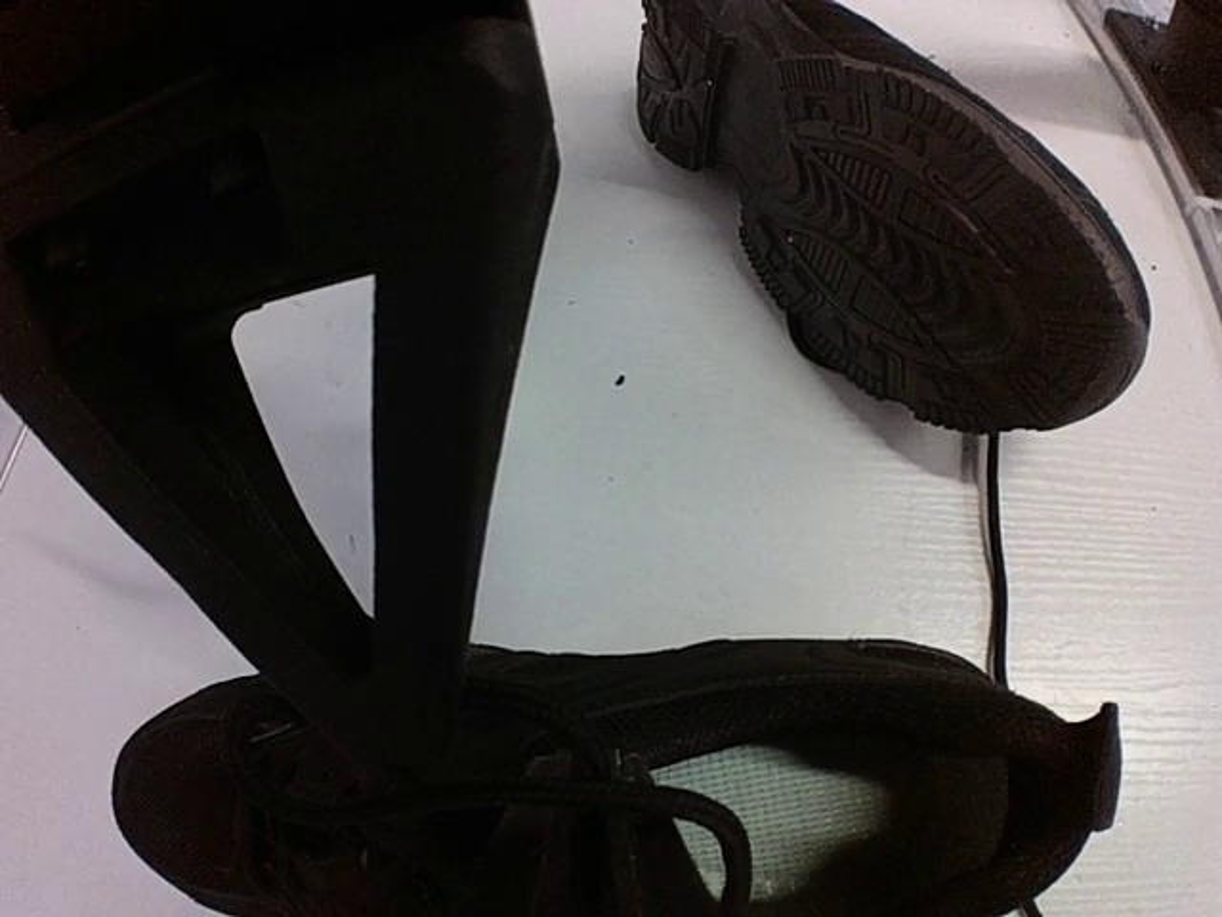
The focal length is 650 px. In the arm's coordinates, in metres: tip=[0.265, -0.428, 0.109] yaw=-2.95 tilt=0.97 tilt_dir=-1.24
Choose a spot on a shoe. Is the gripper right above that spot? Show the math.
Shoe: pixel (940, 262)
Spot straight below the gripper: (597, 775)
Offset right in the image ≈ 0.092 m
Offset up in the image ≈ 0.124 m
Image right, in the arm's axes = (cos(yaw), sin(yaw)) = (cos(-2.95), sin(-2.95)) = (-0.982, -0.190)
Image up, in the arm's axes = (-sin(yaw), cos(yaw)) = (0.190, -0.982)
Move = offset right × image right + offset up × image up = 0.092 × (-0.982, -0.190) + 0.124 × (0.190, -0.982) = (-0.067, -0.139) m
Target = tip + move = (0.265, -0.428) + (-0.067, -0.139) = (0.198, -0.567) m
Length of the move = √((-0.067)² + (-0.139)²) = 0.154 m
Lined up (within 0.02 m)? 0.154 ≥ 0.02, so no
